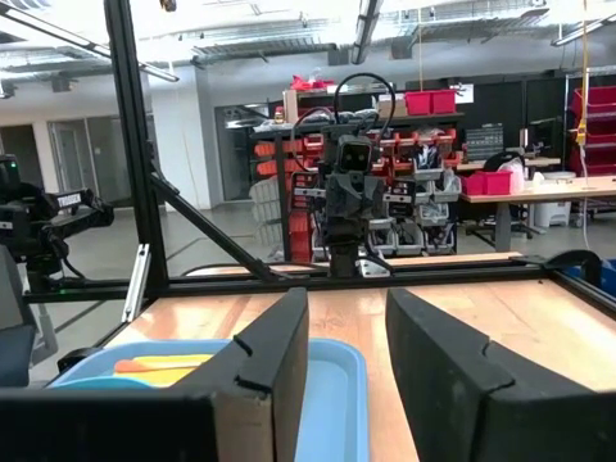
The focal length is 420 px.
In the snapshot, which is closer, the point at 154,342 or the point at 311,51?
the point at 154,342

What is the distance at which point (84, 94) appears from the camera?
517.2 cm

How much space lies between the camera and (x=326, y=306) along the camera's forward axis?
0.697 metres

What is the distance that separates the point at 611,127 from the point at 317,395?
16.684ft

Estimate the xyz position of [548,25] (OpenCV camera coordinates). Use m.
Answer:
(2.753, -2.358, 4.730)

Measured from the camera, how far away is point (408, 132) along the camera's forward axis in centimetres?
231.0

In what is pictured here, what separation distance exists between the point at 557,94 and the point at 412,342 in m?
5.266

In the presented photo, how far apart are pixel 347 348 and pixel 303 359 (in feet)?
1.388

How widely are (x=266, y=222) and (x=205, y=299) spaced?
218.5cm

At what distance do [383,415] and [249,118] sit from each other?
5.427 metres

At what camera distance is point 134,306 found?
2.332 ft

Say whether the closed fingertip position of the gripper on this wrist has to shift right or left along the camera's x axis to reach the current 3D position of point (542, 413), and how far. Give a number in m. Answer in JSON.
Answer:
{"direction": "right", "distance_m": 0.017}

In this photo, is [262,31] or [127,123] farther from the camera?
[262,31]

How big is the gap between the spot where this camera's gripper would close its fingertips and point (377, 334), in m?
0.496

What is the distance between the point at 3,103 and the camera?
517.5cm

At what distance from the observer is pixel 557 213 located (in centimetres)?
435.9

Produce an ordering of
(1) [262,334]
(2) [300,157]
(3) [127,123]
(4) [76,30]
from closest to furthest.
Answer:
(1) [262,334] < (3) [127,123] < (2) [300,157] < (4) [76,30]

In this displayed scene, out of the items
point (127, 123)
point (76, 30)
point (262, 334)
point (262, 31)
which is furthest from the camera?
point (262, 31)

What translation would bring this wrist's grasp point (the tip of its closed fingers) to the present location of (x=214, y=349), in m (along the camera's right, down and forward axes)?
(-0.129, 0.133, 0.419)

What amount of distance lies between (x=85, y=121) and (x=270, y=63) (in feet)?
8.123

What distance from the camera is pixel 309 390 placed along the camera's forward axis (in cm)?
45.3

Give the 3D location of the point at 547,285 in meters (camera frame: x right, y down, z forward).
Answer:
(0.411, 0.094, 0.711)

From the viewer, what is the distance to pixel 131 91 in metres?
0.715

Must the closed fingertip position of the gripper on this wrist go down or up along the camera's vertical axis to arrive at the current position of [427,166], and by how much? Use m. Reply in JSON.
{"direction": "up", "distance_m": 0.369}

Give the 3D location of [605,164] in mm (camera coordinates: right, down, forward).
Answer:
(2971, -661, 4132)

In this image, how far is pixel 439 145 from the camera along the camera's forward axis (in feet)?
7.443

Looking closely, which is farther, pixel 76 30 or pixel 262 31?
pixel 262 31
